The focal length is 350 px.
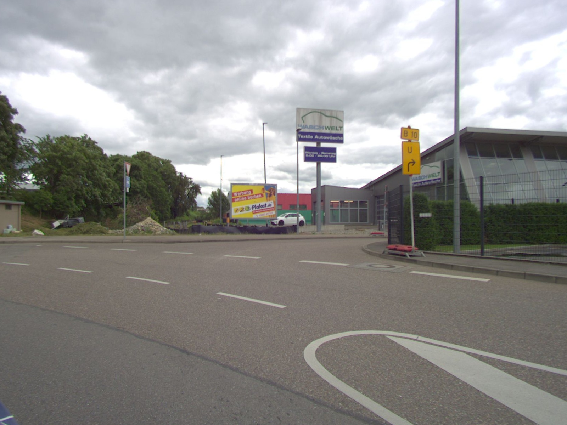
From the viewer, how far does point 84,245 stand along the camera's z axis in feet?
55.2

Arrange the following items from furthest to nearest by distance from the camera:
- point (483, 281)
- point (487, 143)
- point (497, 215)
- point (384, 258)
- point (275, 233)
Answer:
point (487, 143), point (275, 233), point (497, 215), point (384, 258), point (483, 281)

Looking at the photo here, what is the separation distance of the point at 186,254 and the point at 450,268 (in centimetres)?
833

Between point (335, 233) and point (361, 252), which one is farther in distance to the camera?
point (335, 233)

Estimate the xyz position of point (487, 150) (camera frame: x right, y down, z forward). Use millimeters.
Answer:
(19997, -5965, 36408)

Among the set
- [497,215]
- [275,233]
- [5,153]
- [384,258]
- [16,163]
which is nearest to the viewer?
[384,258]

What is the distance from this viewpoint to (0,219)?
30550 millimetres

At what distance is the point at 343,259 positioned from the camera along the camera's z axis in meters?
10.3

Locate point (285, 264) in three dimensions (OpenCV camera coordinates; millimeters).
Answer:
(33, 1373, 9699)

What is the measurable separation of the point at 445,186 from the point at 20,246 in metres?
35.9

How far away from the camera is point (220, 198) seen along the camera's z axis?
208 ft

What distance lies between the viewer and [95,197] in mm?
56114

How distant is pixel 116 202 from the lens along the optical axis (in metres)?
63.8

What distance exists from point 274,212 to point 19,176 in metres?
36.6

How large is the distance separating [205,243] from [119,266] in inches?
356

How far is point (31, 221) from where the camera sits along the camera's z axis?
4540 centimetres

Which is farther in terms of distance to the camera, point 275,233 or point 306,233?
point 306,233

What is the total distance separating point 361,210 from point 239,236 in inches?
1460

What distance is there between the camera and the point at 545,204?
664 inches

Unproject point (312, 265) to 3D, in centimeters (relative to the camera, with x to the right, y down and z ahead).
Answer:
(74, 135, 928)

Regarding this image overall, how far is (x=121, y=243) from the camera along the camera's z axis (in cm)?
1804

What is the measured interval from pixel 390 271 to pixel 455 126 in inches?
214
